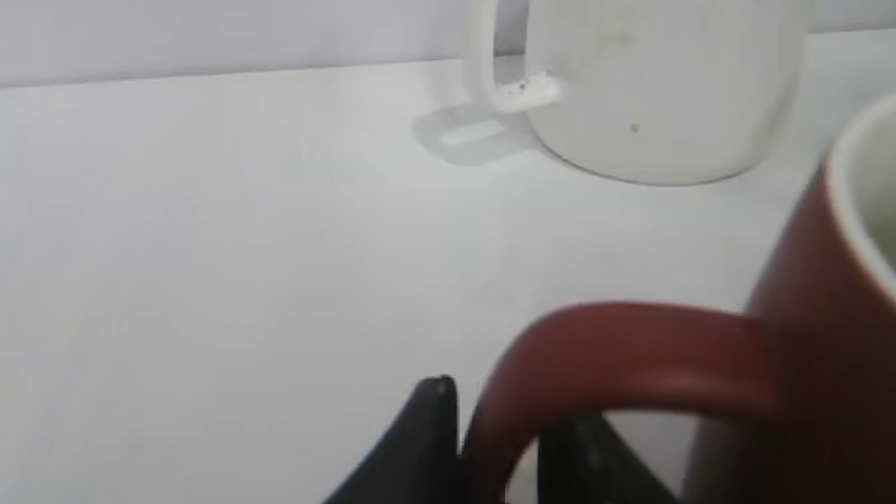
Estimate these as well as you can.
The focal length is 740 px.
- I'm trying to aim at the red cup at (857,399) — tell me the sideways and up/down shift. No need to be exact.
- Needs 35 millimetres to the right and 34 millimetres up to point at the red cup at (857,399).
